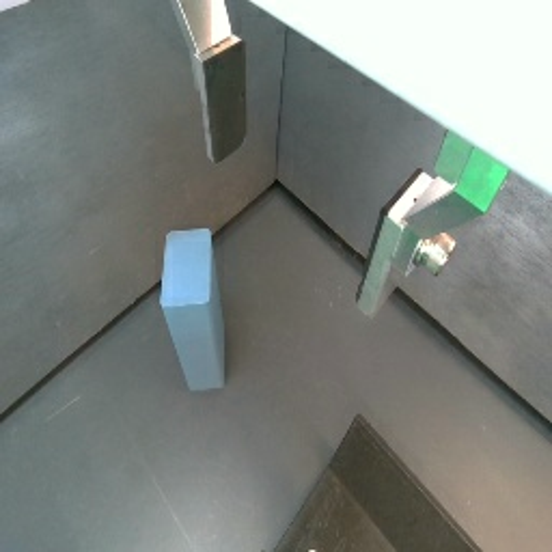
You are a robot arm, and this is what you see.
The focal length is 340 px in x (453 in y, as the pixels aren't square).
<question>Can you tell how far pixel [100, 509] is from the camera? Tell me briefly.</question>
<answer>Close to 25.2 centimeters.</answer>
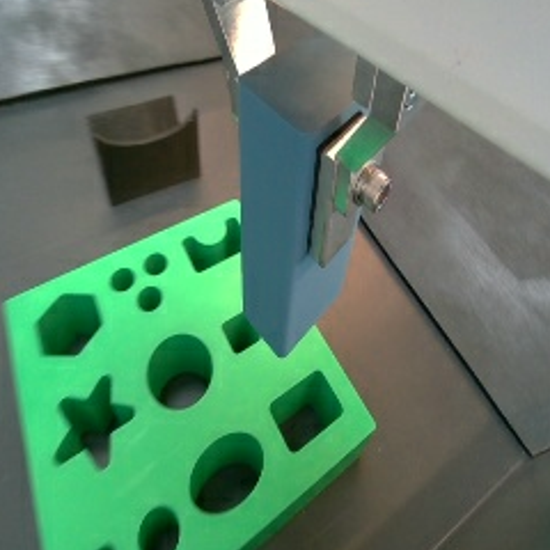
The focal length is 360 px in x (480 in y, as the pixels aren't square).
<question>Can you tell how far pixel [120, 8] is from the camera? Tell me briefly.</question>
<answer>Close to 57.8 centimeters.</answer>
